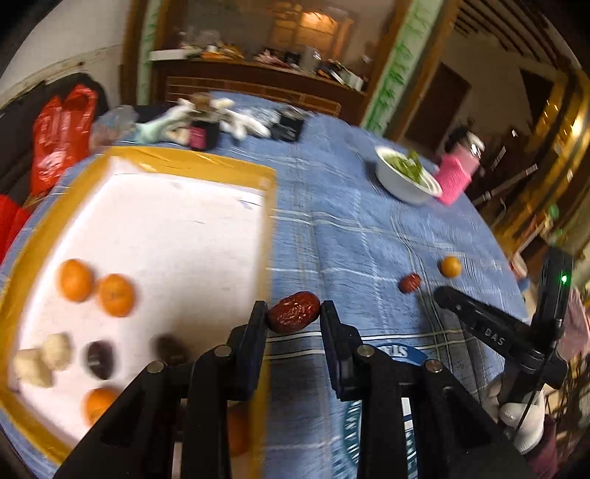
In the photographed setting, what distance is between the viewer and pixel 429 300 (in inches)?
9.27

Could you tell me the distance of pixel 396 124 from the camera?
3.749 feet

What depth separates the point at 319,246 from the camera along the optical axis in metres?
0.242

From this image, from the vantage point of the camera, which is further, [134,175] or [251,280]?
[134,175]

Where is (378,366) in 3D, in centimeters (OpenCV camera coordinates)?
(2.9, 4.3, 6.5)

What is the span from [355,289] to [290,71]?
3.657 ft

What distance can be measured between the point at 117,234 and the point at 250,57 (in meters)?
1.214

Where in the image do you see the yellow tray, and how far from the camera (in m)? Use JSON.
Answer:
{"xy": [195, 164], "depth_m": 0.242}

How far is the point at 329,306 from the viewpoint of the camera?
115 millimetres

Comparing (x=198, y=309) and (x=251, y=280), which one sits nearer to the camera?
(x=198, y=309)

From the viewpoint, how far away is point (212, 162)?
0.243 m

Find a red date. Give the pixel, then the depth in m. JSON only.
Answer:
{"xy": [294, 312], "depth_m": 0.116}

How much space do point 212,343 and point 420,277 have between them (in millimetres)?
249

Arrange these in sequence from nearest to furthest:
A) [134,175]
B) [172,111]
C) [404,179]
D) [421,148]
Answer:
[134,175] < [172,111] < [404,179] < [421,148]

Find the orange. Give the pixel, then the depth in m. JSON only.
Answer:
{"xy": [451, 266], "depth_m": 0.268}

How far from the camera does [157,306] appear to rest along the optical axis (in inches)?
5.89

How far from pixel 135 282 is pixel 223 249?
0.089m

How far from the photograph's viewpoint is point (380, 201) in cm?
32.3

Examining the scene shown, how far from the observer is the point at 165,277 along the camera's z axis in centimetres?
16.9

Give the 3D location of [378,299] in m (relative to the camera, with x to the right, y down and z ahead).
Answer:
(0.086, 0.061, 0.217)
